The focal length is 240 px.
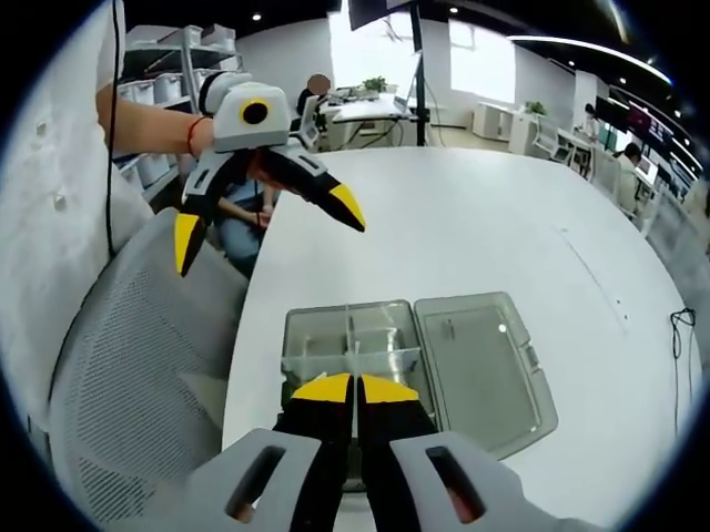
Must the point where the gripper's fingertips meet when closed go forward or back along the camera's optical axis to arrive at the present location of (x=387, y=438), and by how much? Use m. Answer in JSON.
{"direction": "back", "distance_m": 0.068}

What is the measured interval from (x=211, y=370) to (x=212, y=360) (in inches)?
0.51

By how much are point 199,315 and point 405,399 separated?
253 millimetres

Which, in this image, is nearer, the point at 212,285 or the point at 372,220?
the point at 212,285

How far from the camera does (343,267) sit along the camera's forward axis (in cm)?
31.0

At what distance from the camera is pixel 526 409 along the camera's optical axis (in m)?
0.139

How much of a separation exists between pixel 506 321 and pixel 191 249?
291 mm

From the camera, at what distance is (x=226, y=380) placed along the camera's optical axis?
0.738 feet

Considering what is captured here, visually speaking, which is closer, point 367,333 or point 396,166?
point 367,333

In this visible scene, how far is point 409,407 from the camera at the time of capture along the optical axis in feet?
0.246

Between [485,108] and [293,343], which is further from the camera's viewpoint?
[485,108]

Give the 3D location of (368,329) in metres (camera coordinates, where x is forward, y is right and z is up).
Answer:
(0.236, 0.013, -0.060)

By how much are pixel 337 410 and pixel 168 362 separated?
0.225 meters

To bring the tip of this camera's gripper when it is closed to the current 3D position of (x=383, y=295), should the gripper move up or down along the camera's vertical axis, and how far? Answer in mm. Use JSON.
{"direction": "up", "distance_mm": 33}

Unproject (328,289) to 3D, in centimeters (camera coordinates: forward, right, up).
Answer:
(28.5, -3.3, -2.3)

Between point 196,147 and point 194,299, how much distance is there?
180 mm

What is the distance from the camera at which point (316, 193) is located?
209mm

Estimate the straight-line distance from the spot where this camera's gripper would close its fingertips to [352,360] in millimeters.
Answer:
48

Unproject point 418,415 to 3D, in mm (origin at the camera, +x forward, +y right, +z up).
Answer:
(70, 22, -51)

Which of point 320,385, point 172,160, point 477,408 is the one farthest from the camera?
point 172,160

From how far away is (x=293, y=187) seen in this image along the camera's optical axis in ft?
0.739

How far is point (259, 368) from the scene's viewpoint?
0.215 m

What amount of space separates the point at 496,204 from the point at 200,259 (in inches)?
20.52

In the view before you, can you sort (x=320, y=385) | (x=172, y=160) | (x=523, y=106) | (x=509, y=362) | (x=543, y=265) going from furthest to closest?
(x=523, y=106), (x=172, y=160), (x=543, y=265), (x=509, y=362), (x=320, y=385)

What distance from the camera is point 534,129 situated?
2.160m

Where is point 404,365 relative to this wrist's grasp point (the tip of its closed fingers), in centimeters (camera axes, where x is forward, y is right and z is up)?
(6.4, 3.8, -2.0)

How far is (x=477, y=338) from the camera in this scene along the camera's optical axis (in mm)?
196
